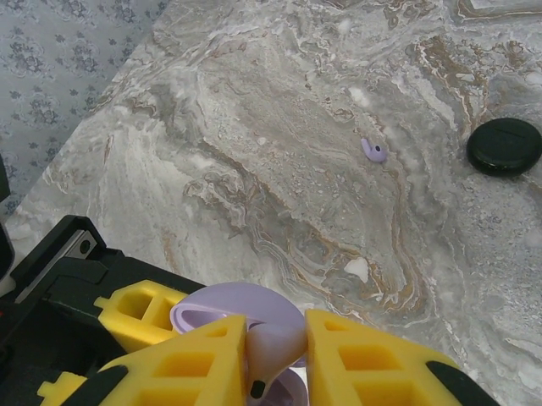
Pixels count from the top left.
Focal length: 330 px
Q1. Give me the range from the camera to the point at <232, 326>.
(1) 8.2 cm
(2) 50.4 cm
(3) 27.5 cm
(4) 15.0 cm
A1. 1

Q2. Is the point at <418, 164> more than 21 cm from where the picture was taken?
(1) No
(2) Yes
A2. 2

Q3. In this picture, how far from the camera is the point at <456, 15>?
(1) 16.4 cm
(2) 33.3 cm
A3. 2

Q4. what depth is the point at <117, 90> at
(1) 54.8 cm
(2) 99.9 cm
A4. 1

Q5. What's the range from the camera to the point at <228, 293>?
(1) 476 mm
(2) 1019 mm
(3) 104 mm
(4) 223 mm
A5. 3

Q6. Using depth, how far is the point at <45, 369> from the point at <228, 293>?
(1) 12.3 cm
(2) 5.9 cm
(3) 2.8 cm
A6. 2

